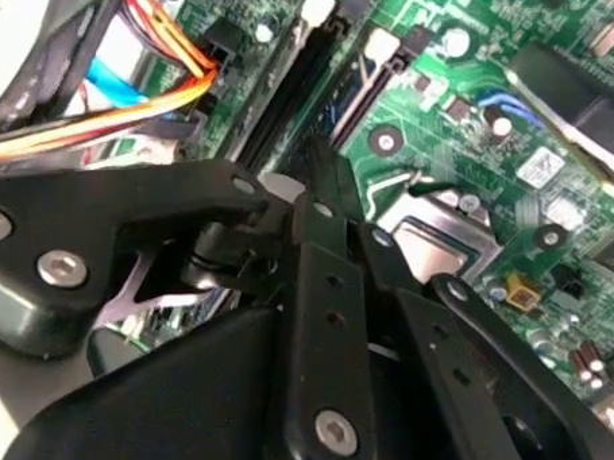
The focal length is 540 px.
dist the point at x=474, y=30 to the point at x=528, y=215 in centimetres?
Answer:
7.3
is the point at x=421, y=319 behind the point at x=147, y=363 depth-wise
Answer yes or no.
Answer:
Yes
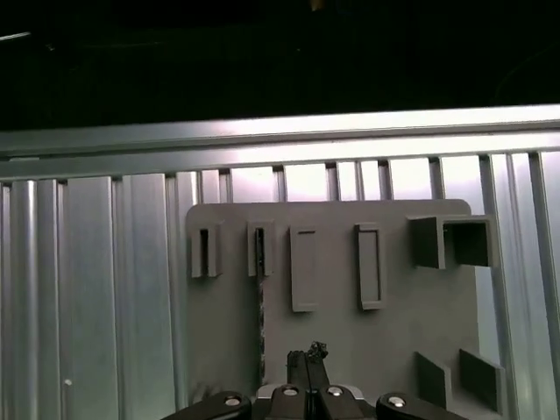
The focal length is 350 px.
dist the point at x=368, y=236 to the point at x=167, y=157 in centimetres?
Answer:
15.4
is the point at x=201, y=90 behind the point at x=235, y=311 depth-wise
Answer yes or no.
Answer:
Yes
